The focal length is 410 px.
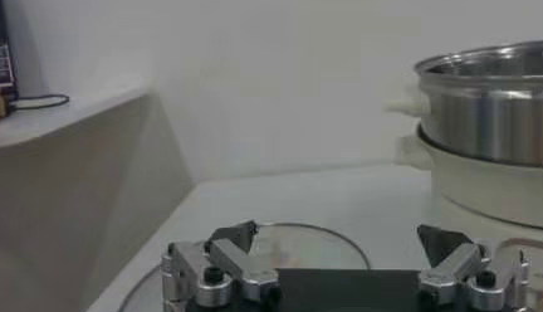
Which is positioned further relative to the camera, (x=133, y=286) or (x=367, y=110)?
(x=367, y=110)

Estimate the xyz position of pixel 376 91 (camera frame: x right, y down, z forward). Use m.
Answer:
(0.197, -0.121, 0.751)

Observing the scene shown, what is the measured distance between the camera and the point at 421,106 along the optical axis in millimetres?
404

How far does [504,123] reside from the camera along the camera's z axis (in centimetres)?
31.5

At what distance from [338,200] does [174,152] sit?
0.365 meters

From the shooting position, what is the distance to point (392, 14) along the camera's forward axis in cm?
69.9

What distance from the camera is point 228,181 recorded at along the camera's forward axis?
0.853 m

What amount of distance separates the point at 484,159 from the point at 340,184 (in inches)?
16.77

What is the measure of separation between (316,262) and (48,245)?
0.712 m

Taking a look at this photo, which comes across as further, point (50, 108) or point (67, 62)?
point (67, 62)

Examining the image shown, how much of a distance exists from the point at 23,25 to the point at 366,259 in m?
0.770

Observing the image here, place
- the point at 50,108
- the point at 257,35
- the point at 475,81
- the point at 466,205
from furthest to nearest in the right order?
1. the point at 257,35
2. the point at 50,108
3. the point at 466,205
4. the point at 475,81

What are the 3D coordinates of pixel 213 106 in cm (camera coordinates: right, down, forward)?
(-11.1, -9.8, 82.3)

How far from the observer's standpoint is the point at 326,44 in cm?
74.1

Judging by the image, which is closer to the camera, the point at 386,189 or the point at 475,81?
the point at 475,81

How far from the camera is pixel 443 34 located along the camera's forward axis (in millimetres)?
691

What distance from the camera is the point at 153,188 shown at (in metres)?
0.903

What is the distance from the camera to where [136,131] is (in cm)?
86.9

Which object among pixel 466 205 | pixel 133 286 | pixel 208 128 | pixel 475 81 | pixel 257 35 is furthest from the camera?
pixel 208 128

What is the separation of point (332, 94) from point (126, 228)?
0.533 meters

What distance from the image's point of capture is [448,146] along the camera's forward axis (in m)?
0.378

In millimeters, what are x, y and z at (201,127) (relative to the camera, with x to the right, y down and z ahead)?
(-135, -57, 842)

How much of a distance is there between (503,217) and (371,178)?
0.406m
